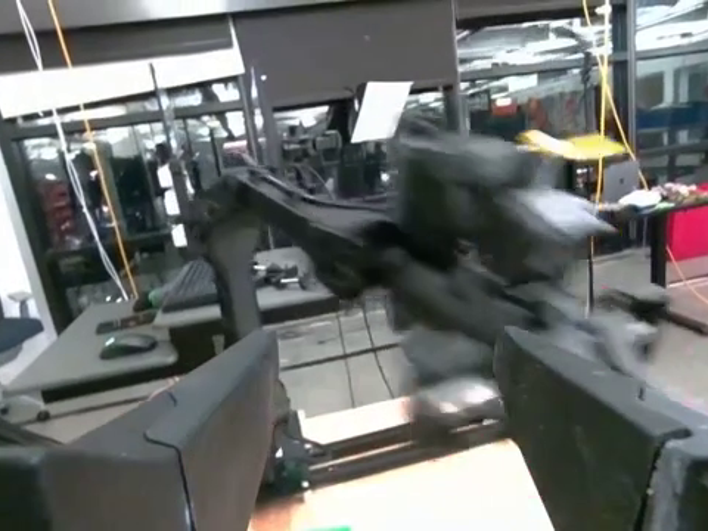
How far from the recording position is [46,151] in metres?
3.394

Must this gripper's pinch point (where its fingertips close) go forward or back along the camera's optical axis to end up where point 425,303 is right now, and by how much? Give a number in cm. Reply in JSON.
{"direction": "forward", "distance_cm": 17.7}

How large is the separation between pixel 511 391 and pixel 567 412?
0.81 inches

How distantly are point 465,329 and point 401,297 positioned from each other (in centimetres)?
5.5

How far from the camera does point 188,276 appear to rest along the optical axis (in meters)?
1.306

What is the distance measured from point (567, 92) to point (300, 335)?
288.0 centimetres

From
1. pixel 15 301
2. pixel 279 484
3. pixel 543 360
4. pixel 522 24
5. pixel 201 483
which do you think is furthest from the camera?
pixel 522 24

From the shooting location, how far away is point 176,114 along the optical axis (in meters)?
3.505

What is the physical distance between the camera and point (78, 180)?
3.456 m

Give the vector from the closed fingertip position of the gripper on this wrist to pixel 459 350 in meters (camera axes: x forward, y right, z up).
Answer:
(0.144, 0.046, -0.026)

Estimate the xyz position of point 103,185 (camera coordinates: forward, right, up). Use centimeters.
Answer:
(350.7, -185.5, 59.6)

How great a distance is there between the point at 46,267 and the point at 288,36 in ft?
8.057

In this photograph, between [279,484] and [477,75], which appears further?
[477,75]

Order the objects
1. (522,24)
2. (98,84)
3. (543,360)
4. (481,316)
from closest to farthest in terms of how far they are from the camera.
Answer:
(543,360)
(481,316)
(98,84)
(522,24)

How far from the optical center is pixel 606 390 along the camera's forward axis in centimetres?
7.4

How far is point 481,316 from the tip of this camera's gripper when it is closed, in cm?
16.1

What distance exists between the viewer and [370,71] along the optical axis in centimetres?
355.1

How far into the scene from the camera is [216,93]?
3520 mm

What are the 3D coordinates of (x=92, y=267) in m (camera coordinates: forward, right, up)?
(3.555, -1.969, -0.017)

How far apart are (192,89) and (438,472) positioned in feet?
11.481

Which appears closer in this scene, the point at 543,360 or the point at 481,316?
the point at 543,360

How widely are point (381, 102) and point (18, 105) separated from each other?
99.64 inches

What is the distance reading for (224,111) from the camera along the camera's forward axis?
355.2 cm

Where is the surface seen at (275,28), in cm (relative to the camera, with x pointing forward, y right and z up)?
(337.5, -56.1, 168.2)

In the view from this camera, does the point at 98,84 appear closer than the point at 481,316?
No

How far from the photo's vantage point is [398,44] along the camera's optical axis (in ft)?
11.641

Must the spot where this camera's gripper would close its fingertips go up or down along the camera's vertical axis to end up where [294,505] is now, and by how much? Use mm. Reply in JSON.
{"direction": "down", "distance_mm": 305}
